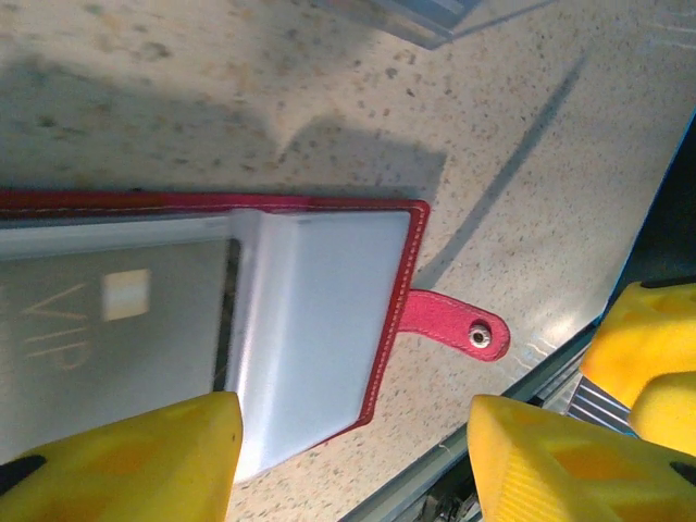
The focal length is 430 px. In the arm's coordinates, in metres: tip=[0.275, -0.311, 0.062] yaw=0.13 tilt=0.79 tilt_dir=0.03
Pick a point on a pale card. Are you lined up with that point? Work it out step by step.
Pale card: pixel (97, 327)
Spot straight below the gripper: (249, 327)
Offset right in the image ≈ -0.035 m
Offset up in the image ≈ 0.020 m
Image right, in the arm's axes = (cos(yaw), sin(yaw)) = (cos(0.13), sin(0.13)) = (0.992, 0.130)
Image up, in the arm's axes = (-sin(yaw), cos(yaw)) = (-0.130, 0.992)
Move = offset right × image right + offset up × image up = -0.035 × (0.992, 0.130) + 0.020 × (-0.130, 0.992) = (-0.037, 0.015) m
Target = tip + move = (0.275, -0.311) + (-0.037, 0.015) = (0.238, -0.296) m
Length of the move = √((-0.037)² + 0.015²) = 0.040 m
Lined up (within 0.02 m)? 0.040 ≥ 0.02, so no
